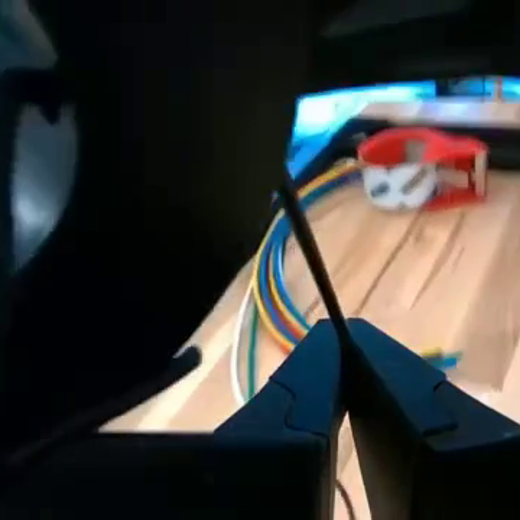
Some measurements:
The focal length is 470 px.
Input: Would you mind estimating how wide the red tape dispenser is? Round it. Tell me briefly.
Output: Approximately 0.12 meters.
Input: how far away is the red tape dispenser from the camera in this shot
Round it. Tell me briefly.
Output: 0.47 meters or so.
